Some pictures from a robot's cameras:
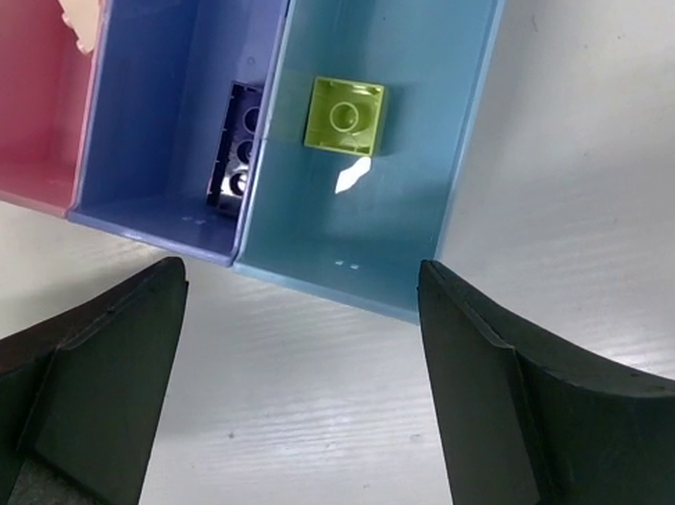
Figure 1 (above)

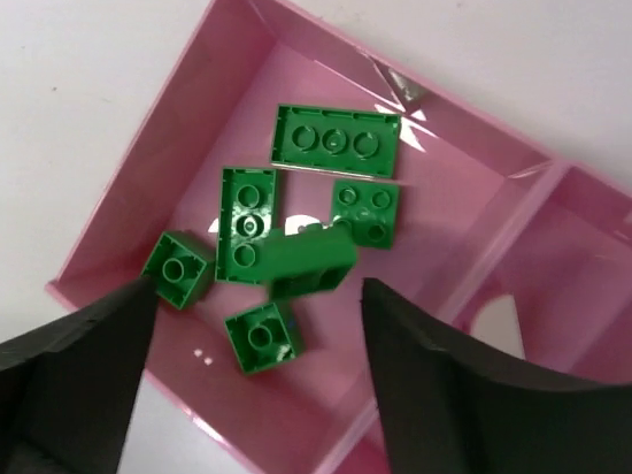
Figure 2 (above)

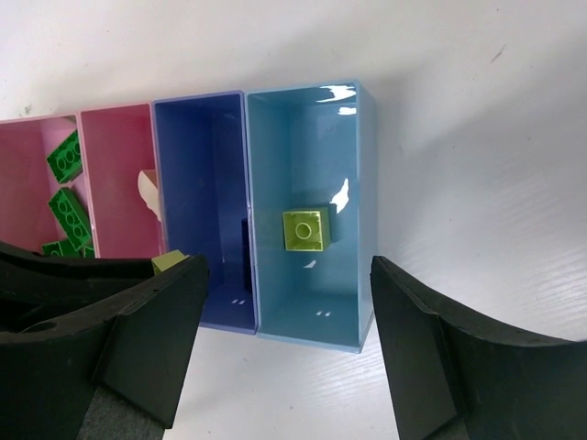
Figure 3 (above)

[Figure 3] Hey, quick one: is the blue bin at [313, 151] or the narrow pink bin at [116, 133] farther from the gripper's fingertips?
the narrow pink bin
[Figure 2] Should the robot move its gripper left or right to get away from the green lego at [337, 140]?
left
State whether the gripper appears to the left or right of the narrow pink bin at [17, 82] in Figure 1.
right
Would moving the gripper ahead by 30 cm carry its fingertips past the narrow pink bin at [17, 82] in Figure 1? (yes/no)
yes
